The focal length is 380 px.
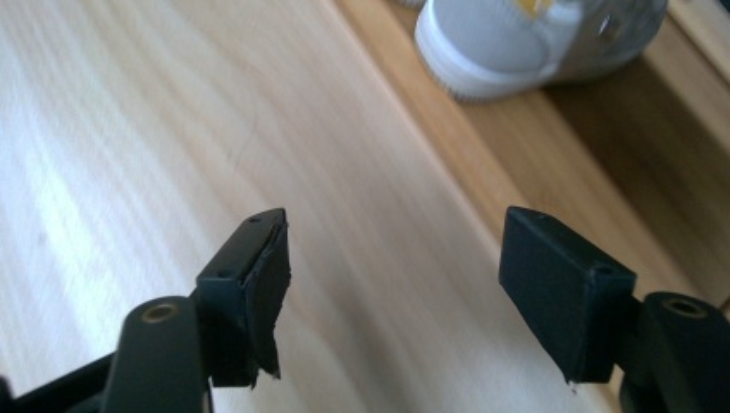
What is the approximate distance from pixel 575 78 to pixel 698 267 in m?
0.118

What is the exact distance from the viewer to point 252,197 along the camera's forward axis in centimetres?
16.0

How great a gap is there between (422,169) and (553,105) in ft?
0.298

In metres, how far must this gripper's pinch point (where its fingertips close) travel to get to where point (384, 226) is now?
0.056

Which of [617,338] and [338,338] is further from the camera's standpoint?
[338,338]

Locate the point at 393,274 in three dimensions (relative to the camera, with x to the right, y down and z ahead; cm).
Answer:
(1.3, 3.0, 16.3)

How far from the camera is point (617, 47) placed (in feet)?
0.610

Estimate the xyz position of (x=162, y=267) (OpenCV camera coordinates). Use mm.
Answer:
(-78, 24, 145)

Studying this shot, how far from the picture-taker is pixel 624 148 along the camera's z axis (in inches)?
8.21

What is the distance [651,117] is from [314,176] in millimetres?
203

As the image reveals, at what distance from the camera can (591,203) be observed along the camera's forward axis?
0.194 meters

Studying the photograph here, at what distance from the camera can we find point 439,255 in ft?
0.558

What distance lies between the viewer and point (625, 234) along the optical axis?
19.2 centimetres

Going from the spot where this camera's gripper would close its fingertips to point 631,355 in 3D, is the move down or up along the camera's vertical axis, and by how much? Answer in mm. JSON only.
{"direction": "down", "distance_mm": 20}

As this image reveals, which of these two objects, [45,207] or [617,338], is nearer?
[617,338]

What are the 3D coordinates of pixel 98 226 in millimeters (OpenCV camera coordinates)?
(-103, 8, 144)

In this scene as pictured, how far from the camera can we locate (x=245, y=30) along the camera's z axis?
0.183 metres

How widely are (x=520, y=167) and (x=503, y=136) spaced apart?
19 millimetres

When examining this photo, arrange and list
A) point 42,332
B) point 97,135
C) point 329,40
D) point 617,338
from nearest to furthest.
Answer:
point 617,338 → point 42,332 → point 97,135 → point 329,40

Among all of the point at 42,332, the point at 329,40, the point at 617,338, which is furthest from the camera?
the point at 329,40

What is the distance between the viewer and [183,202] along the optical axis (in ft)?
0.502

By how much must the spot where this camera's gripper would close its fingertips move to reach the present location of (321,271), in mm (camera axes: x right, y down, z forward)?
(-27, 21, 45)

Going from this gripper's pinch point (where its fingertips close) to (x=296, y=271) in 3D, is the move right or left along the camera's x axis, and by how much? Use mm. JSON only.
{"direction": "left", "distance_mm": 37}

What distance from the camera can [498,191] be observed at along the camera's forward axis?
18.5cm

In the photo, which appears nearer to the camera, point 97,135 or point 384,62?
point 97,135

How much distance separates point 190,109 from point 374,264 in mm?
106
